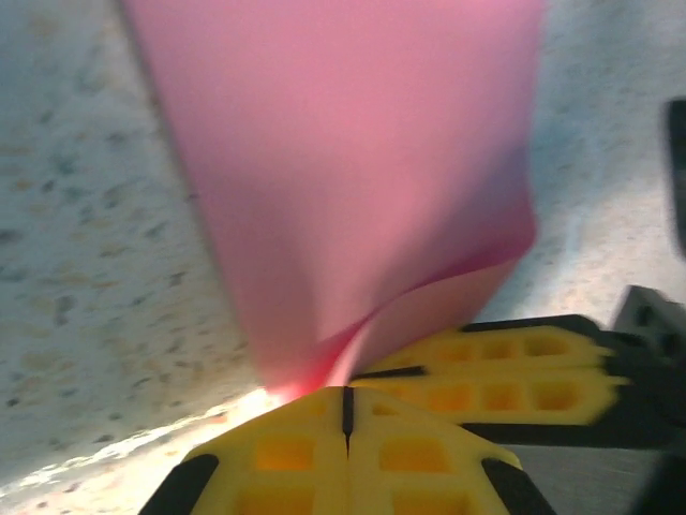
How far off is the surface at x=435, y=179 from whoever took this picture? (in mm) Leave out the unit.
105
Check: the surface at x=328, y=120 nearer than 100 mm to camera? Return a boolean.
True
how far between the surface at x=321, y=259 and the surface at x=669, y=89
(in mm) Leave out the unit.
168
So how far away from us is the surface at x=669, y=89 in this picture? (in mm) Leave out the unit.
166
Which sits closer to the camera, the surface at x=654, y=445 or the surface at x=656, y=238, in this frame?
surface at x=654, y=445
